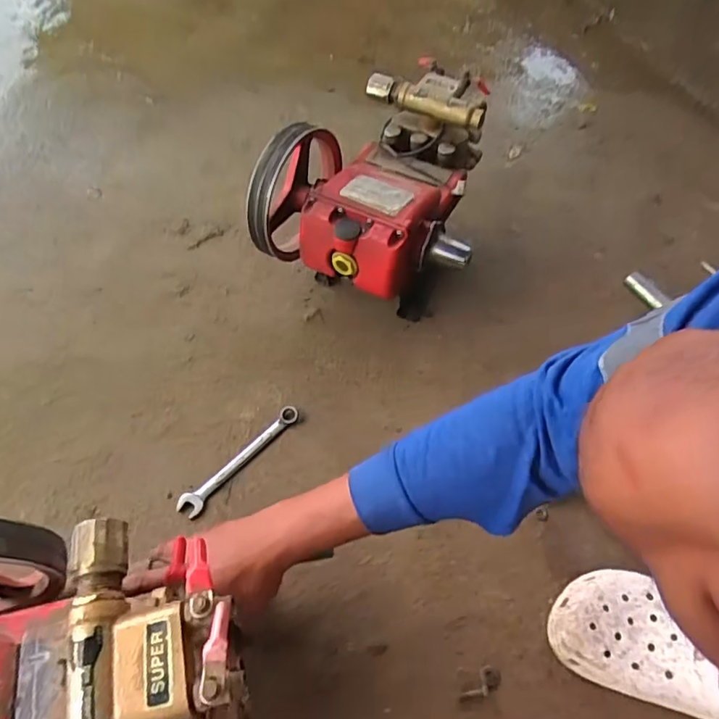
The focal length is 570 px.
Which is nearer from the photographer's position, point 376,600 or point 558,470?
point 558,470

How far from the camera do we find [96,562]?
340mm

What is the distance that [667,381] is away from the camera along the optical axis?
0.233 meters

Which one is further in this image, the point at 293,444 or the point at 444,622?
the point at 293,444

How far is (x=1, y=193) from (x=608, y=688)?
1159 mm

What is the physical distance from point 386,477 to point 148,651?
21.7cm

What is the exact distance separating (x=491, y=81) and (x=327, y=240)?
656 millimetres

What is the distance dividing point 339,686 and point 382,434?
285 mm

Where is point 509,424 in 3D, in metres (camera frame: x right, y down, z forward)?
(0.114, 0.049, 0.434)

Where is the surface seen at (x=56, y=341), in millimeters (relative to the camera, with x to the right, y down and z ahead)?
(-430, -26, 811)

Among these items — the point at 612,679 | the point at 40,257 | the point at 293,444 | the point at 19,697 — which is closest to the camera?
the point at 19,697

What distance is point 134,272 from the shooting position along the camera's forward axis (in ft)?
2.871

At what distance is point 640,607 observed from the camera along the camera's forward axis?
55.4 cm

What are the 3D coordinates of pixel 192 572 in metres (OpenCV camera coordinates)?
(-0.097, 0.123, 0.331)

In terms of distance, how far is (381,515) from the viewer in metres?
0.466

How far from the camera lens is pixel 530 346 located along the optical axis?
81.1cm

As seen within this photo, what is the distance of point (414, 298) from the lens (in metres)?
0.822

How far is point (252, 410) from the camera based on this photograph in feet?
2.421

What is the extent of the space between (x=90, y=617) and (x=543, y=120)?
3.802 feet

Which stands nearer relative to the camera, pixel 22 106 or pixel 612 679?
pixel 612 679

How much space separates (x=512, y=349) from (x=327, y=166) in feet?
1.266

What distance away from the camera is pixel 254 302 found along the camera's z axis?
85.0 centimetres

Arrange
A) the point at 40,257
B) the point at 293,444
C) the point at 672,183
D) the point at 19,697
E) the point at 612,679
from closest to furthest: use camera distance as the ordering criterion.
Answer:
1. the point at 19,697
2. the point at 612,679
3. the point at 293,444
4. the point at 40,257
5. the point at 672,183
